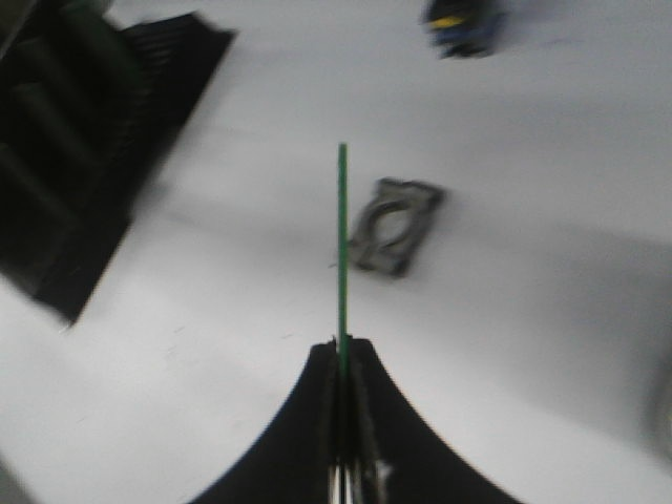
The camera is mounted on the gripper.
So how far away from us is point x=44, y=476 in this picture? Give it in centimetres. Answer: 36.7 centimetres
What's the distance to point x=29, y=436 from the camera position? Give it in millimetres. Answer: 392 millimetres
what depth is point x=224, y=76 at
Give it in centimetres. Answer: 44.9 centimetres
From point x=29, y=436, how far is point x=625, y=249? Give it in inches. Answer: 16.4 inches
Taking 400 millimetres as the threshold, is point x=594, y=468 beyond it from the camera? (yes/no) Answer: no
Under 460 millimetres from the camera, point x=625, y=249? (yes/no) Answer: yes
